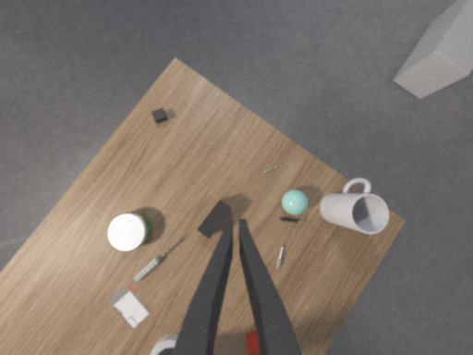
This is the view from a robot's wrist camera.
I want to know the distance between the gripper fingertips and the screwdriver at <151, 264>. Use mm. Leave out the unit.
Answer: 345
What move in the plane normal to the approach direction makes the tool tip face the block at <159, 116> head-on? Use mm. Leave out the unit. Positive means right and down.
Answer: [-182, -105]
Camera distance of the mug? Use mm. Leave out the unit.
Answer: 394
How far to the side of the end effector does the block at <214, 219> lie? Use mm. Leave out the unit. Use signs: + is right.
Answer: -45
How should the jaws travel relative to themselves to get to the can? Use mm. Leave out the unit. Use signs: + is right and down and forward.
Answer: [-231, +134, +199]
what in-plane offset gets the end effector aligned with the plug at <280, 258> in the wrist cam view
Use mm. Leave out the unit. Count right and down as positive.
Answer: [+105, +214]
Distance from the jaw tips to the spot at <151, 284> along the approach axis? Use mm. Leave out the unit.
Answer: 183
